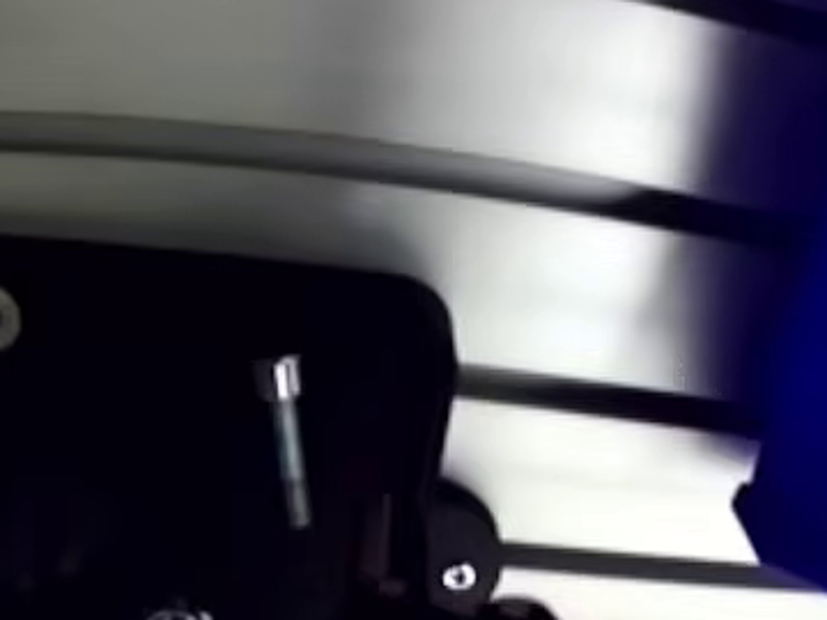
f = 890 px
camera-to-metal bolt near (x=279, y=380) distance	19.2 centimetres.
